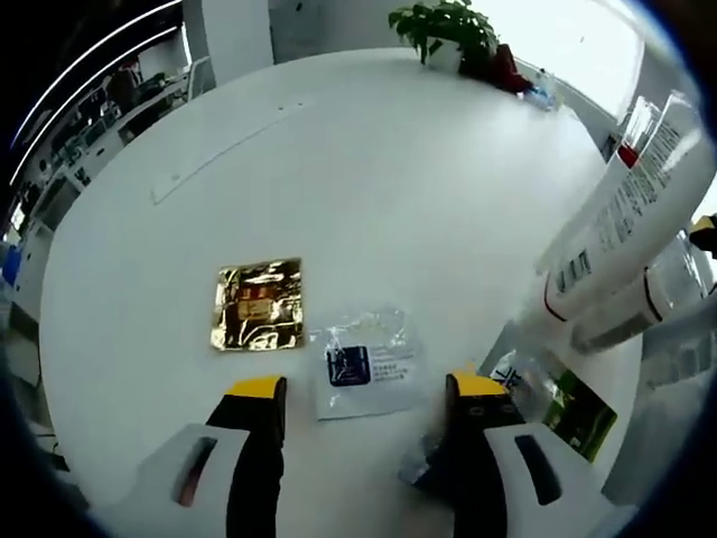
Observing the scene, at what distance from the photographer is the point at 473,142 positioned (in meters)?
0.26

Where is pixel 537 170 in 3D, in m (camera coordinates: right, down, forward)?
(0.241, -0.136, 0.243)

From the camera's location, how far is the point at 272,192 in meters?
0.20

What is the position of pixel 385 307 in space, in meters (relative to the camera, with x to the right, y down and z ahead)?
(0.014, 0.024, 0.145)

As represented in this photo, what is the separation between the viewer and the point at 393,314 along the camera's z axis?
143 mm

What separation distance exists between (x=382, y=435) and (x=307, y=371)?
5.6cm

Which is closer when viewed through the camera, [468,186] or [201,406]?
[201,406]

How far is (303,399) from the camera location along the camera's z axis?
11.6 centimetres

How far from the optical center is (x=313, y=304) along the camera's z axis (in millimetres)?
146

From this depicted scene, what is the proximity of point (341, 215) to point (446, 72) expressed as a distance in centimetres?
77.2

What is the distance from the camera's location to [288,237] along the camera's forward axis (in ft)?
0.56

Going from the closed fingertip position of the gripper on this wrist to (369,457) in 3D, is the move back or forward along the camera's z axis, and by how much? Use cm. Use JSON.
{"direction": "back", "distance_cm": 2.6}

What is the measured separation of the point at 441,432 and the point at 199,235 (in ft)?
0.78

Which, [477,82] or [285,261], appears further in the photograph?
[477,82]

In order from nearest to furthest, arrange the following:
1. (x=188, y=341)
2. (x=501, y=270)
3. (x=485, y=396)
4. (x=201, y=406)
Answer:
(x=485, y=396), (x=201, y=406), (x=188, y=341), (x=501, y=270)

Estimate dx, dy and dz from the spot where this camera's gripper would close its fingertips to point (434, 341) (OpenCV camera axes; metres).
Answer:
(0.045, -0.007, 0.009)

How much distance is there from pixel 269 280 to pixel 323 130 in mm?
214

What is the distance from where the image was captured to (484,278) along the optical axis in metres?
0.16

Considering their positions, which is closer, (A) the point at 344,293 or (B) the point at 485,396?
(B) the point at 485,396

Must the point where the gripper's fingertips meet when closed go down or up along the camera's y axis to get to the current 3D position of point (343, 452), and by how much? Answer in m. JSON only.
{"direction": "down", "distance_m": 0.049}

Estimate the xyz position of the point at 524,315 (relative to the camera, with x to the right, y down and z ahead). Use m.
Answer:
(0.116, 0.033, 0.139)

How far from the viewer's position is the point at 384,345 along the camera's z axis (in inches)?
5.22

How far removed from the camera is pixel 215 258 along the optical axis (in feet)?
0.53

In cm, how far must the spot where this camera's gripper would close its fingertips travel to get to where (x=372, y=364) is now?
0.9

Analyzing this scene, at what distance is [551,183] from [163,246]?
467 millimetres

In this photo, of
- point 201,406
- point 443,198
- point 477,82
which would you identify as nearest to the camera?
point 201,406

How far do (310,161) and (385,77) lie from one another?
0.42m
